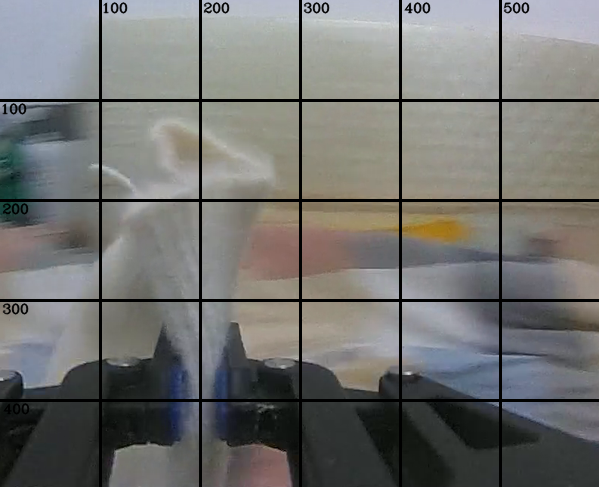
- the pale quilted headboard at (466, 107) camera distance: 113.1 cm
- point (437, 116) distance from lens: 113.5 cm
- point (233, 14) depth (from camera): 115.7 cm
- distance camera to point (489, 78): 111.9 cm
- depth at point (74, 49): 116.4 cm
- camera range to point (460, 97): 112.6 cm
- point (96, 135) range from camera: 112.5 cm
